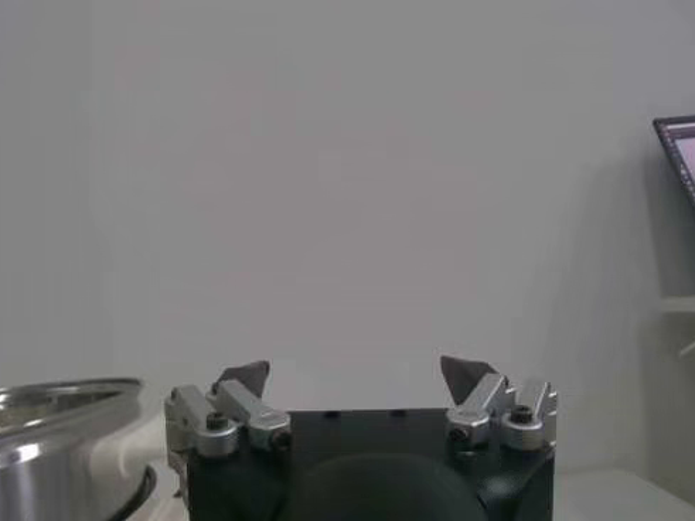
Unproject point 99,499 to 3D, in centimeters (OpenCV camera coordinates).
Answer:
(-14.8, 14.2, 27.2)

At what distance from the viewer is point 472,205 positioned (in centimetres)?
68.3

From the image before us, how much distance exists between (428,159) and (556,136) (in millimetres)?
201

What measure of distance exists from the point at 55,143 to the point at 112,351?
0.31 metres

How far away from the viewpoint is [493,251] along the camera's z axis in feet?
2.23

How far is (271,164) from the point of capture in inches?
26.17

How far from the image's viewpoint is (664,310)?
0.64 metres

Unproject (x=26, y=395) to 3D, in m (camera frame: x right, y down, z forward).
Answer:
(-0.307, 0.129, 0.436)

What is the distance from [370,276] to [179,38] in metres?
0.44

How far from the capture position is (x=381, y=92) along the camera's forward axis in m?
0.69

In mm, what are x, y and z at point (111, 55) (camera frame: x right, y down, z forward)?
(-342, -296, 672)

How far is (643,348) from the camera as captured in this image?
2.226 feet

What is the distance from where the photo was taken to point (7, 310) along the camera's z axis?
64.1cm

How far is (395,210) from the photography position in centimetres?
67.2

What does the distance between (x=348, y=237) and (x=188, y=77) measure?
0.33 m

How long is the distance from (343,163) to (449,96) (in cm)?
18.9

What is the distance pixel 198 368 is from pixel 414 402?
30.3 cm

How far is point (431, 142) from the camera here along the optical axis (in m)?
0.69
